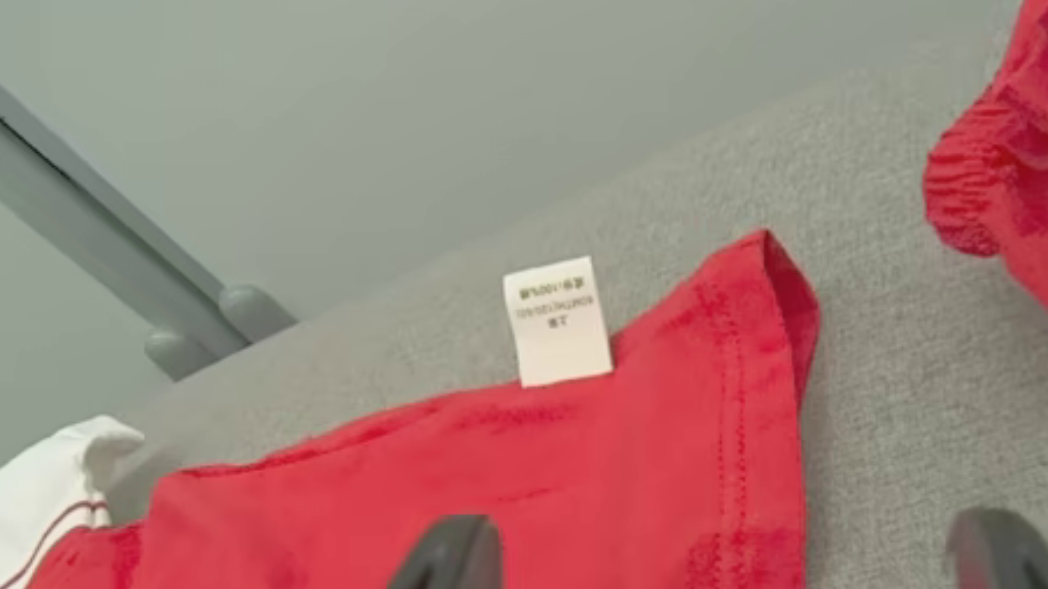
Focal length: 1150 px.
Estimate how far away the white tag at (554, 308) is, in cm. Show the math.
Physical size ≈ 2.9 cm
Edge pixels: (547, 266), (568, 378)
Size in pixels = sqrt((568 - 547)^2 + (378 - 266)^2) = 114 px
Distance = focal length * physical size / size in pixels = 1150 * 2.9 / 114 = 29.3 cm
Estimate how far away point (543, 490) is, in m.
0.28
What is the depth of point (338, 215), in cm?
76.3
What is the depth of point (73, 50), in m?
0.67
